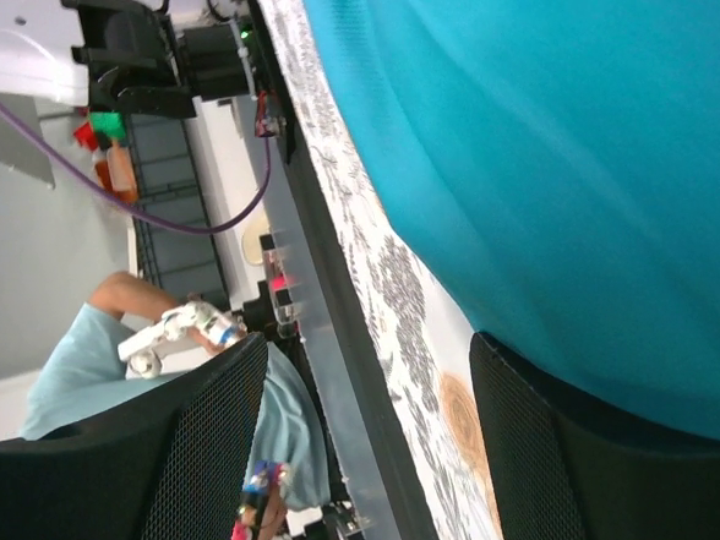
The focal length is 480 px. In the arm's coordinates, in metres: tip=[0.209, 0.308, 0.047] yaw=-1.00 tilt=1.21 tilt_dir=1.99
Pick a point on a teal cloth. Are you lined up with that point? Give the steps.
Teal cloth: at (556, 134)
Where the gripper would land if it went straight down: (464, 313)
Error right in the picture: about 0.021 m
Error up in the picture: about 0.072 m
Picture right, in the arm's axes = (cos(yaw), sin(yaw)) = (cos(-1.00), sin(-1.00)) = (0.540, -0.841)
Picture up, in the arm's axes = (-sin(yaw), cos(yaw)) = (0.841, 0.540)
Move = error right * picture right + error up * picture up = 0.021 * (0.540, -0.841) + 0.072 * (0.841, 0.540) = (0.072, 0.021) m
New position = tip + move = (0.209, 0.308) + (0.072, 0.021) = (0.281, 0.329) m
Distance to move = sqrt(0.072^2 + 0.021^2) = 0.075 m
Lined up (within 0.02 m)? 0.075 >= 0.02, so no
